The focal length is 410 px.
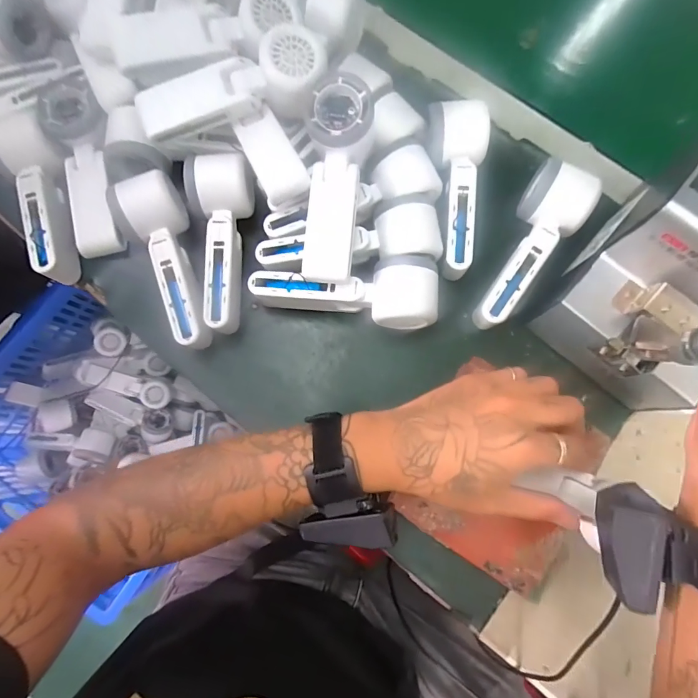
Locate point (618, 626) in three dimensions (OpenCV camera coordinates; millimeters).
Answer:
(222, 228, 341)

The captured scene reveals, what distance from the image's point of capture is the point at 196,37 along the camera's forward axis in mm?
365

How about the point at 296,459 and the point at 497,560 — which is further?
the point at 497,560

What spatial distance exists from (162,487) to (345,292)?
0.205 m

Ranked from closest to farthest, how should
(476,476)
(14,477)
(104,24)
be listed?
(476,476) → (104,24) → (14,477)

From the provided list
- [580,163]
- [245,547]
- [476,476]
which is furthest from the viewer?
[245,547]

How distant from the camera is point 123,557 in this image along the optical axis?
0.913ft

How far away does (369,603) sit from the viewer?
1.553ft

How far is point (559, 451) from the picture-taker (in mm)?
268

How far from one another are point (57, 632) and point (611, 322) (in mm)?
421

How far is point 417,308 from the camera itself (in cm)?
35.9

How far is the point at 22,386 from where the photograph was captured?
74.1cm

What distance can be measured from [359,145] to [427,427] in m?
0.258

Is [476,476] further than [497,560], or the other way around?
[497,560]

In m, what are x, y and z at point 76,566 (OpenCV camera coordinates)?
(-0.169, 0.135, 0.257)

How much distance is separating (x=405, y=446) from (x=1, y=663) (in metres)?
0.242

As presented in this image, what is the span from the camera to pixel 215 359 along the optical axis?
38.2cm

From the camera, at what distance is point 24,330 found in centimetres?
69.5

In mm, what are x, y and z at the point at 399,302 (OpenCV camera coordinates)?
(44, -40, 361)

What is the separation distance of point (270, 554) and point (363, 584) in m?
0.114

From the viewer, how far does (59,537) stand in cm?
26.2

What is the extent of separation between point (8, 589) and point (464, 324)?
14.87 inches

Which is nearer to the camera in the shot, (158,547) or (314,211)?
(158,547)
